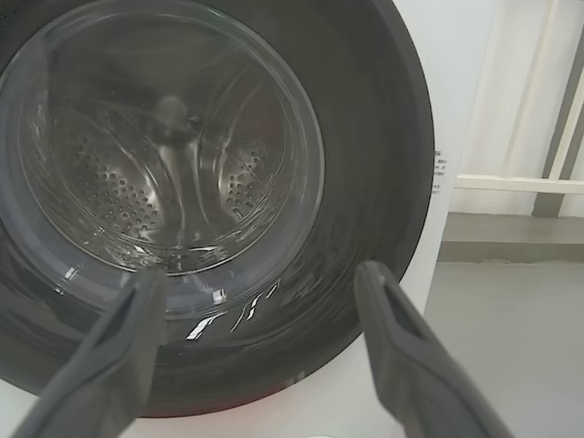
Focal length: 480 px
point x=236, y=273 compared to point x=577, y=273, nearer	Point x=236, y=273
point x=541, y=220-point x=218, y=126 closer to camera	Point x=218, y=126
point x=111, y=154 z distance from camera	0.460 meters
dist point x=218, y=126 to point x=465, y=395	0.417 meters
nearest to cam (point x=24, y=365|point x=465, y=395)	Point x=465, y=395
